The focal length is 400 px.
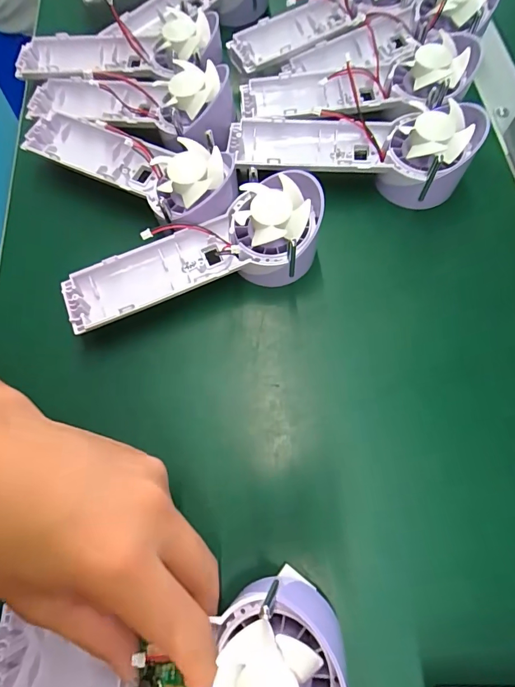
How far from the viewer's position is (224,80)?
0.927 ft

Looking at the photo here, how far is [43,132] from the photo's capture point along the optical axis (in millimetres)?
308

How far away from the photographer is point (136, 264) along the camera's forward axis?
0.876ft

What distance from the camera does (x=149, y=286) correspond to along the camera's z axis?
0.275 m

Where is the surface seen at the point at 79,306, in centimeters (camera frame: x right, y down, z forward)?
(-11.4, -2.4, 25.5)

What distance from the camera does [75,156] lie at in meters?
0.313

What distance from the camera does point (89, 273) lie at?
0.864 feet

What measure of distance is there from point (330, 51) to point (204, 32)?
110mm

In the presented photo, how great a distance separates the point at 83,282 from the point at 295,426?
0.547 ft

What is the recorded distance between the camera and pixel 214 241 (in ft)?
0.889

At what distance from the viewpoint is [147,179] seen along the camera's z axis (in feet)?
0.966

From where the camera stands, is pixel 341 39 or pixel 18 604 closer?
pixel 18 604

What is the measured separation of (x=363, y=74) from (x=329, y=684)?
0.387 metres

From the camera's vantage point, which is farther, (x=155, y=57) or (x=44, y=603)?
(x=155, y=57)

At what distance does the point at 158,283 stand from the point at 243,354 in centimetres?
7.7

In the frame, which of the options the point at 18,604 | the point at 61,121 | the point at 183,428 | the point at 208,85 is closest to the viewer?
the point at 18,604

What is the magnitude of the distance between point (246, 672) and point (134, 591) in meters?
0.064

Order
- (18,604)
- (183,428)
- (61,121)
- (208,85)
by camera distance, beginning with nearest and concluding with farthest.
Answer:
1. (18,604)
2. (183,428)
3. (208,85)
4. (61,121)

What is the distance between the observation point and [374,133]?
0.297 meters

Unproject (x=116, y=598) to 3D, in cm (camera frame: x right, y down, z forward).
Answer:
(-5.2, 9.3, 14.6)

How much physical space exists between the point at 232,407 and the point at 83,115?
0.253 metres

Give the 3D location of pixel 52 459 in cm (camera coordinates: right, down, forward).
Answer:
(-9.0, 5.1, 17.5)

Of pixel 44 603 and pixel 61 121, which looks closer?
pixel 44 603
